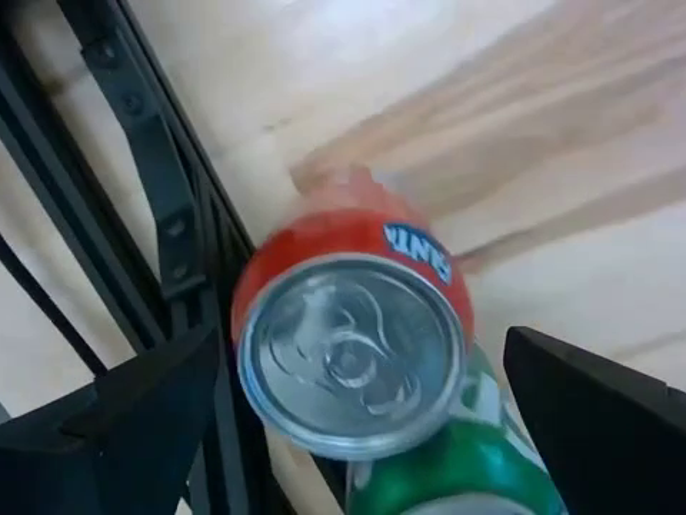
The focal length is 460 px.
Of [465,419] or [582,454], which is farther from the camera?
[465,419]

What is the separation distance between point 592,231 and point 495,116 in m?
0.07

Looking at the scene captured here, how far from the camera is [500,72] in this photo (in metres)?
0.20

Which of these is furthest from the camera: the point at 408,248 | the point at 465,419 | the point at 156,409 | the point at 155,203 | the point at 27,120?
the point at 27,120

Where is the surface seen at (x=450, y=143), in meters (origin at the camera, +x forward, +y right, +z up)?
(0.214, 0.049, 0.052)

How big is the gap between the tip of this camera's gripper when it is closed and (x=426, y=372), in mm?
17

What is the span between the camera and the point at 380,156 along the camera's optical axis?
0.22 m

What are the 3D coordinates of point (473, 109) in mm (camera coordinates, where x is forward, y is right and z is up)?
(208, 58, 66)

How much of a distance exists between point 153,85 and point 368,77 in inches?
3.61

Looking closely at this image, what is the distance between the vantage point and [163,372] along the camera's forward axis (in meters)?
0.07

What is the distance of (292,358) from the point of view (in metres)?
0.11

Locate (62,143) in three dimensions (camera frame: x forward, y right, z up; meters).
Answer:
(0.206, -0.130, 0.053)

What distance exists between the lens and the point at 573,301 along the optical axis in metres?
0.24

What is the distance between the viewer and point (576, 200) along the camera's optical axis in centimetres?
21.9

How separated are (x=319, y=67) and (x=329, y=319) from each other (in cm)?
13.8

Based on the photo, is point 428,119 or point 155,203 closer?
point 155,203

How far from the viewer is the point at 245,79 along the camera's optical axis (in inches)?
8.24

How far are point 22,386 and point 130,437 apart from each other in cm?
25.7

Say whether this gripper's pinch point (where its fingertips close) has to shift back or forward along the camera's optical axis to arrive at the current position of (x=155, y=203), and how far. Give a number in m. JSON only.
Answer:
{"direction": "forward", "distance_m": 0.067}

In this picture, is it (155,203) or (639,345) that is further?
(639,345)

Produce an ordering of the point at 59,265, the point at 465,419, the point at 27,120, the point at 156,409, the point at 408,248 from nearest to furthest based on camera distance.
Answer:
1. the point at 156,409
2. the point at 408,248
3. the point at 465,419
4. the point at 27,120
5. the point at 59,265

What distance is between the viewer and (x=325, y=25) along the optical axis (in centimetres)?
20.0

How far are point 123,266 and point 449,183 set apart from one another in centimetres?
16.1

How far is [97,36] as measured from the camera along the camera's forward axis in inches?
7.03

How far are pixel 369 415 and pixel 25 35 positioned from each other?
22.4 centimetres

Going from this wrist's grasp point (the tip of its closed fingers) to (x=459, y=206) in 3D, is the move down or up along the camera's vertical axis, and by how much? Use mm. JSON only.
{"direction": "up", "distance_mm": 44}

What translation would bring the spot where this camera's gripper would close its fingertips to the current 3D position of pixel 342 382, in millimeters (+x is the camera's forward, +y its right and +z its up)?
(3, -5, -11)
